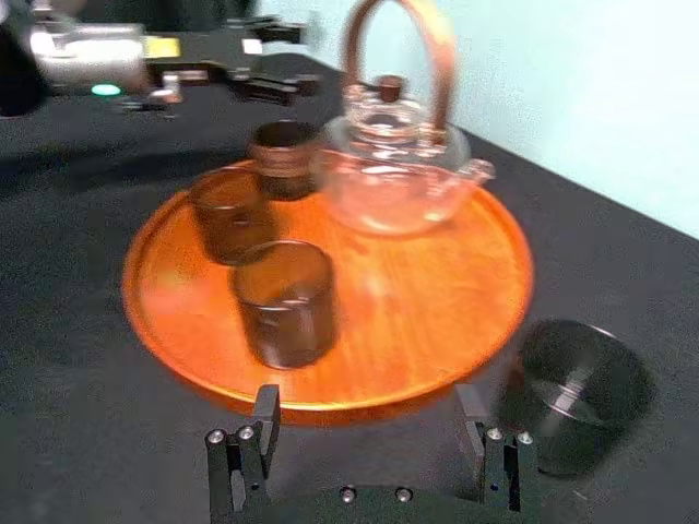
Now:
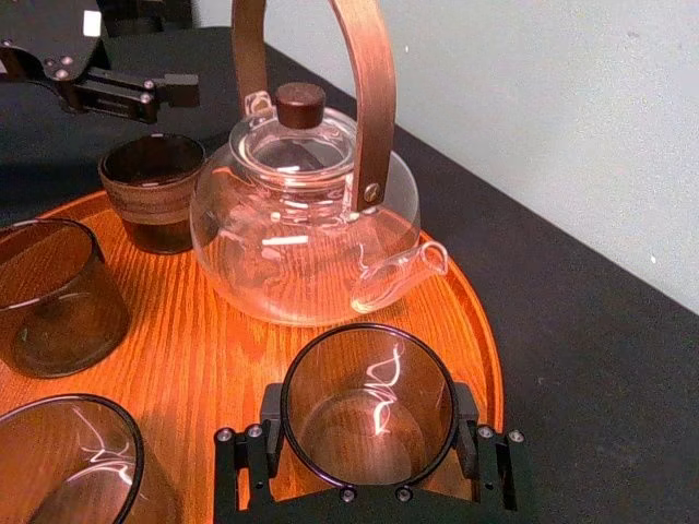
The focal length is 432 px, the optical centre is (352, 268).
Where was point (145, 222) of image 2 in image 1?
[281, 175]
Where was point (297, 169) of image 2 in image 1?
[388, 127]
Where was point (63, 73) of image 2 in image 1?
[239, 76]
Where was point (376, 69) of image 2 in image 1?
[443, 58]
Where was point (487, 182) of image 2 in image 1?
[513, 152]
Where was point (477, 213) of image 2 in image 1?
[506, 171]
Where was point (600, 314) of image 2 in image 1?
[598, 229]
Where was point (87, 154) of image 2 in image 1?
[213, 144]
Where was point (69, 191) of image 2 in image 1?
[208, 167]
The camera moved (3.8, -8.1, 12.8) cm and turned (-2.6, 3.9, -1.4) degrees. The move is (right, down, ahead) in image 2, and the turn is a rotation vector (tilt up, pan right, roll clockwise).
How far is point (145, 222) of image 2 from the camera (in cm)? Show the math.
Same point in image 1: (281, 175)
Lens distortion: small
With the camera's turn undone = (281, 175) rotated by (2.6, -3.9, 1.4) degrees = (252, 151)
Shift in x = 252 - 145 = 107 px
Pixels from centre = 252 - 352 = -100 px
Depth = (focal length * move right - pixels from centre * move ahead) / shift = (432 * 3.8 - (-100) * 12.8) / 107 = (1641.6 - (-1280)) / 107 = 2921.6 / 107 = 27.3 cm
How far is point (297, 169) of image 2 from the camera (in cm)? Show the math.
Same point in image 1: (388, 127)
Lens distortion: small
With the camera's turn undone = (388, 127) rotated by (2.6, -3.9, 1.4) degrees = (363, 106)
Shift in x = 363 - 297 = 66 px
Pixels from centre = 363 - 352 = 11 px
Depth = (focal length * move right - pixels from centre * move ahead) / shift = (432 * 3.8 - 11 * 12.8) / 66 = (1641.6 - 140.8) / 66 = 1500.8 / 66 = 22.7 cm
